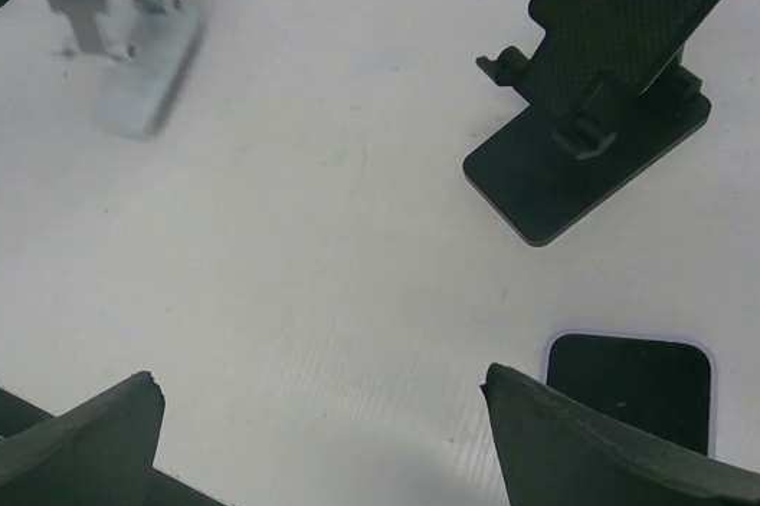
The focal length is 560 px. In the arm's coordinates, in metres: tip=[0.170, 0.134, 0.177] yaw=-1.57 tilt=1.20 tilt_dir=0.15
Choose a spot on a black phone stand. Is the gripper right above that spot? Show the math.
Black phone stand: at (583, 118)
Where the gripper would land: (444, 428)
Gap right in the image ~ 0.083 m
Gap up in the image ~ 0.125 m
Image right, in the arm's axes = (cos(yaw), sin(yaw)) = (cos(-1.57), sin(-1.57)) = (0.001, -1.000)
Image up, in the arm's axes = (-sin(yaw), cos(yaw)) = (1.000, 0.001)
Move = gap right * image right + gap up * image up = 0.083 * (0.001, -1.000) + 0.125 * (1.000, 0.001) = (0.125, -0.083) m
New position = tip + move = (0.170, 0.134) + (0.125, -0.083) = (0.295, 0.051) m
Distance to move = sqrt(0.125**2 + (-0.083)**2) = 0.150 m
Lined up (within 0.02 m)? 0.150 >= 0.02, so no
